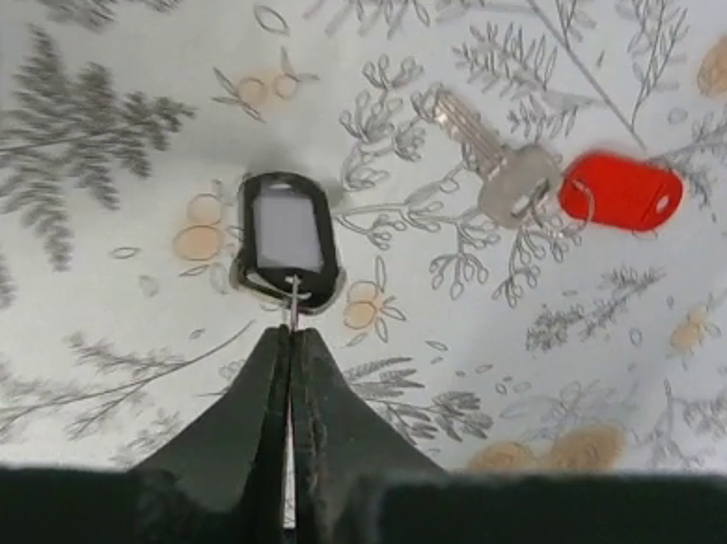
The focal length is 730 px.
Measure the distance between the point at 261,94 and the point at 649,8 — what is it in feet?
0.368

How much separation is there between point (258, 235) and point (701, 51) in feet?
0.495

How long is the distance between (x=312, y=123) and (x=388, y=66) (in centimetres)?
2.4

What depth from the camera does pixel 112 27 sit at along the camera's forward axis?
158 millimetres

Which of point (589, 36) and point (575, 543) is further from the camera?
point (589, 36)

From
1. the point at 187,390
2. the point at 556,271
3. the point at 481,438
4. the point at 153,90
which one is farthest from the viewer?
the point at 481,438

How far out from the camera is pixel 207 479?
0.243 feet

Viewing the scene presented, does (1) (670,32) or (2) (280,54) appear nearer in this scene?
(2) (280,54)

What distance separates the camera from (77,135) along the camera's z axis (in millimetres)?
167

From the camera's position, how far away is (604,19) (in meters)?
0.204

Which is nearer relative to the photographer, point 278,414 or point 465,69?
point 278,414

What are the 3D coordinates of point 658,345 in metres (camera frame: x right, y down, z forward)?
(0.112, 0.028, 0.288)

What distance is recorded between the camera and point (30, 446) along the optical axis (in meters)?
0.207

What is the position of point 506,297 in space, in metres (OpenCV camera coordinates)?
(0.046, 0.008, 0.245)

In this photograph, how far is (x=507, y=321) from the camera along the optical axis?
251 millimetres

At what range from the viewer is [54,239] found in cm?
17.8

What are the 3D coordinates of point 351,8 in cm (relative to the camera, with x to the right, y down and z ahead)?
(-0.3, -6.4, 17.6)

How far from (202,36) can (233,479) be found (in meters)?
0.122

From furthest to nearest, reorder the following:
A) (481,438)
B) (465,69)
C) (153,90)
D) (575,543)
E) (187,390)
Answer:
(481,438) → (187,390) → (465,69) → (153,90) → (575,543)

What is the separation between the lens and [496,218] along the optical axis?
0.741ft

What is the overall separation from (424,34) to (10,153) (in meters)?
0.106

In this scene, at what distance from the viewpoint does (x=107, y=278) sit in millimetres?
189

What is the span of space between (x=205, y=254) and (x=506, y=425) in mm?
142
